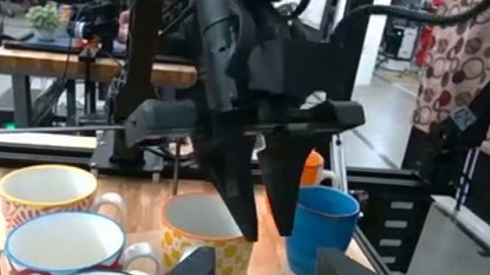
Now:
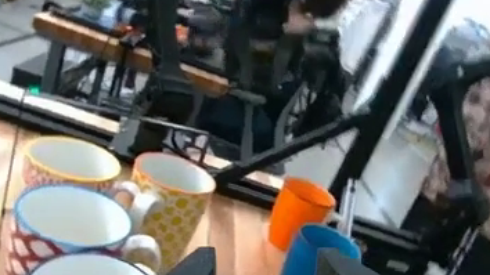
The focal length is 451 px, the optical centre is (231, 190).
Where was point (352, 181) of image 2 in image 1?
[336, 135]
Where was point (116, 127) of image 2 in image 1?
[94, 142]
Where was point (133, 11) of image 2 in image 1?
[84, 23]
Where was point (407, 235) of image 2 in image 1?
[406, 173]
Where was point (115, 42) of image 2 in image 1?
[75, 58]
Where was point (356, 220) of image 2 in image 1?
[351, 171]
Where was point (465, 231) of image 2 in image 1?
[465, 157]
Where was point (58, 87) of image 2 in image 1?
[32, 118]
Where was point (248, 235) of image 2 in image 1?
hidden
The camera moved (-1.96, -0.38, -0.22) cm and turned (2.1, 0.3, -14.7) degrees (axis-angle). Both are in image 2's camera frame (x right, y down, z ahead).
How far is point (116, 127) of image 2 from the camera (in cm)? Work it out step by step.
Match in image 1: (94, 142)
Lens distortion: small
Corrected for the turn = (94, 142) rotated by (-2.1, -0.3, 14.7) degrees = (107, 125)
Parallax in x = 107 - 116 = -9 px, too small to triangulate
Estimated depth ≈ 90.2 cm
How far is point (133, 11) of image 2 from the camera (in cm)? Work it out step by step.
Match in image 1: (84, 23)
Lens distortion: small
Corrected for the turn = (84, 23) rotated by (-2.1, -0.3, 14.7) degrees = (128, 10)
Parallax in x = 128 - 133 = -5 px, too small to triangulate
Estimated depth ≈ 172.5 cm
